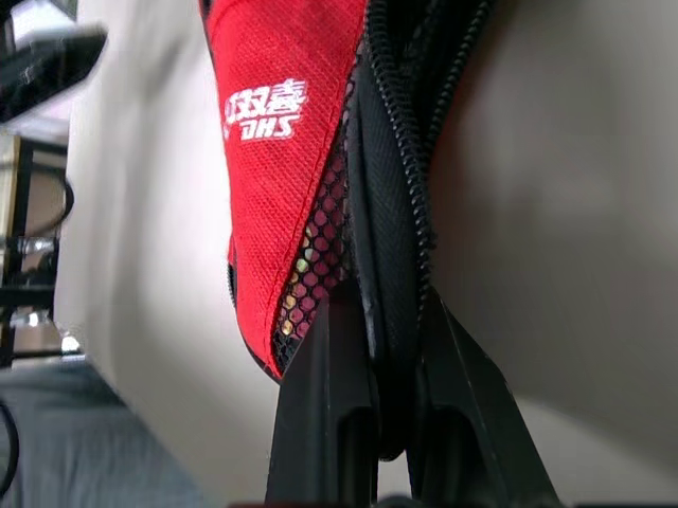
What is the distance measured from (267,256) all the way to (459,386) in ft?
0.199

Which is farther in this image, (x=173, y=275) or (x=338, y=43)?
(x=173, y=275)

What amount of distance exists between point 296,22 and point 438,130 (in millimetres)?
55

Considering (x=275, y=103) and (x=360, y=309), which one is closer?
(x=360, y=309)

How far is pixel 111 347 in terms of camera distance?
33.6 cm

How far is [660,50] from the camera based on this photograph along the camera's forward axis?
0.082 metres

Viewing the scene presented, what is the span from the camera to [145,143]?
0.302 m

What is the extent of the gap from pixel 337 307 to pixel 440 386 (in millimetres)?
23

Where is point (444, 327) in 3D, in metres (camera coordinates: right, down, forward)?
(0.019, 0.013, 0.072)

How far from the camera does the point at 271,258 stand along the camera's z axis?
106 millimetres

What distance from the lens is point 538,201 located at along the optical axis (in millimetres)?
96

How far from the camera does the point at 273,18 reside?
0.120m

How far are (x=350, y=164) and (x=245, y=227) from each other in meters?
0.047

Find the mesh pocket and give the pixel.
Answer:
(318,264)

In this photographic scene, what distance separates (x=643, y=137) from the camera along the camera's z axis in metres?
0.083

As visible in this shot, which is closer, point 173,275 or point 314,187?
point 314,187

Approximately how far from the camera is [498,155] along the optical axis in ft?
0.337

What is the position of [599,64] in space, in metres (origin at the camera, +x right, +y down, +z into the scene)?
(0.057, -0.041, 0.089)
